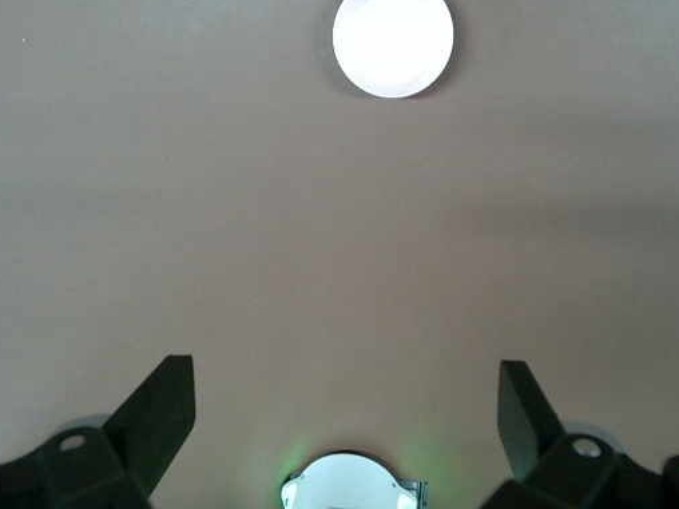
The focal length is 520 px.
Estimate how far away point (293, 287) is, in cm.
64.5
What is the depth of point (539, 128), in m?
0.567
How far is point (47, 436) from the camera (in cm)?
74.3
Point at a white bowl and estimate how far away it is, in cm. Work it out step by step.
Pixel: (394, 22)
Edge pixels: (333, 35), (452, 35)
Apparent size = 452 - 333 = 119 px
True size: about 12.4 cm
Distance from the camera = focal length * true size / apparent size = 520 * 12.4 / 119 = 54.2 cm
